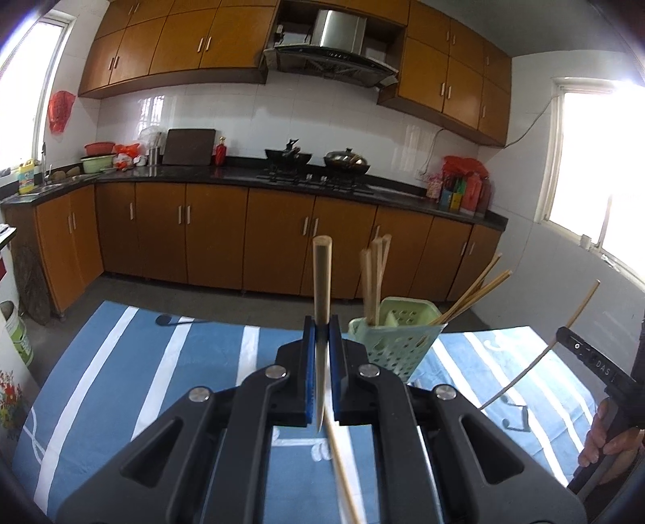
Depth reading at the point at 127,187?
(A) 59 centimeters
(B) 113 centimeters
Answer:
B
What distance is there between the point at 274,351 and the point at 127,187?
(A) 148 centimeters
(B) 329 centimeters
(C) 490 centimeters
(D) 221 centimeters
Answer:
A
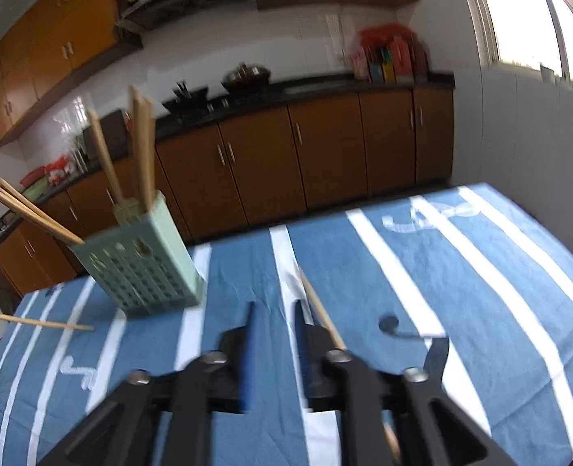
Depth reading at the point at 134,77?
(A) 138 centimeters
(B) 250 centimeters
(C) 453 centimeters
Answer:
A
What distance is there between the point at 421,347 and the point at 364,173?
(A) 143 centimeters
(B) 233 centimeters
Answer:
A
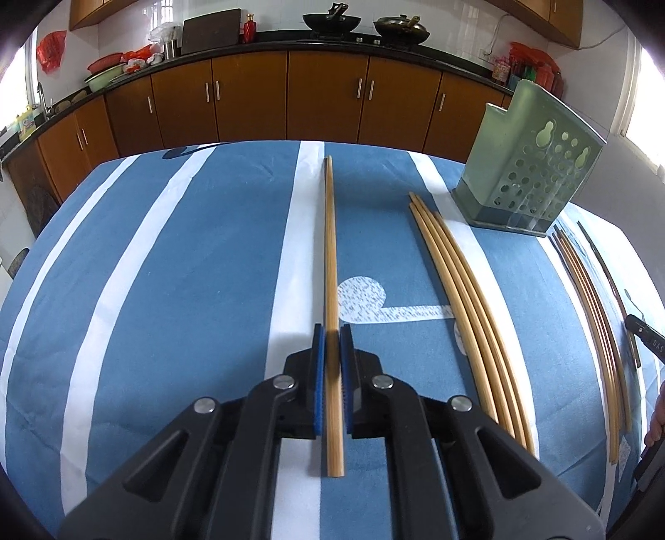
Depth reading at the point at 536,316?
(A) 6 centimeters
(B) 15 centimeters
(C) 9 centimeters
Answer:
B
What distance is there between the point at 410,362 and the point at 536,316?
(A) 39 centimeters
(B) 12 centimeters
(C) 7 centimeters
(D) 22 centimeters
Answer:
B
